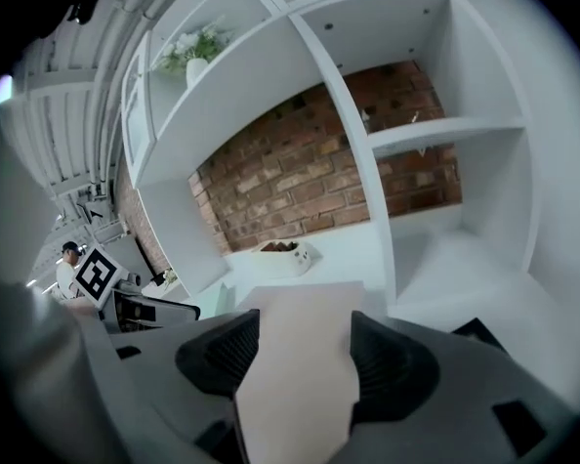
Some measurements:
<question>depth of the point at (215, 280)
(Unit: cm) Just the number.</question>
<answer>64.6</answer>
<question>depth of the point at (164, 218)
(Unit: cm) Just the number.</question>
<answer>51.4</answer>
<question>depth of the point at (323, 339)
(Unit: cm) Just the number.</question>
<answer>14.3</answer>
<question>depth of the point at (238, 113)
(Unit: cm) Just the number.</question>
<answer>35.2</answer>
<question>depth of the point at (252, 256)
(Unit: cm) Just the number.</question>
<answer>46.3</answer>
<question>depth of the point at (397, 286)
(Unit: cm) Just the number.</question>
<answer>22.3</answer>
